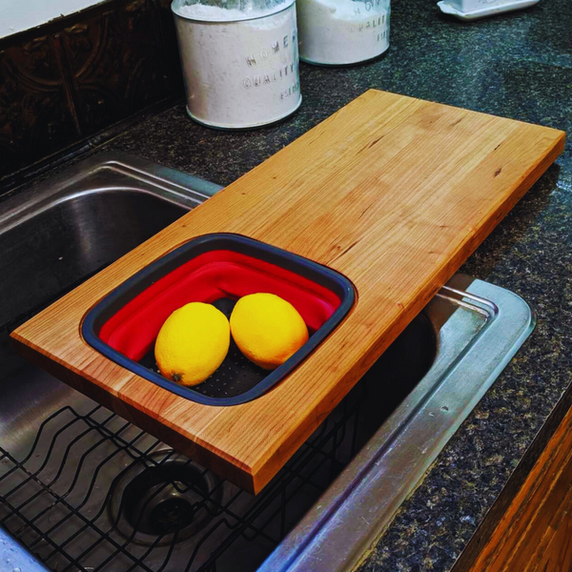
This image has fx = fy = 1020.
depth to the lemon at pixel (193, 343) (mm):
872
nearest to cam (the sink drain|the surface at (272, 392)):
surface at (272, 392)
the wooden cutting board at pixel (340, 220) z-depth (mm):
979
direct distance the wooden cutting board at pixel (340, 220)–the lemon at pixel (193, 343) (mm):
203
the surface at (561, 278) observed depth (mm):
985
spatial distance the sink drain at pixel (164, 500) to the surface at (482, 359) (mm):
382
